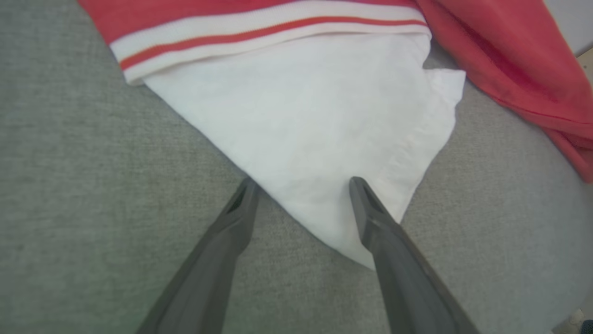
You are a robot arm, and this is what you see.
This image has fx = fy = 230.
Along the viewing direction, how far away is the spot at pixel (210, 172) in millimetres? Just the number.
86
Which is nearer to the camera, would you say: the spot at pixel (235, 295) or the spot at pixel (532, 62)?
spot at pixel (235, 295)
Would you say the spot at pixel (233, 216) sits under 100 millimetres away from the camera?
Yes
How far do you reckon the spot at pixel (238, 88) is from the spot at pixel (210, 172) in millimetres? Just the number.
38
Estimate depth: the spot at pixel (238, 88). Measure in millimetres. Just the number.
94
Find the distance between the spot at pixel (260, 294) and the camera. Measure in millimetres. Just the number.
82
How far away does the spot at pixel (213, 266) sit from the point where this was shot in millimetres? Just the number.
66
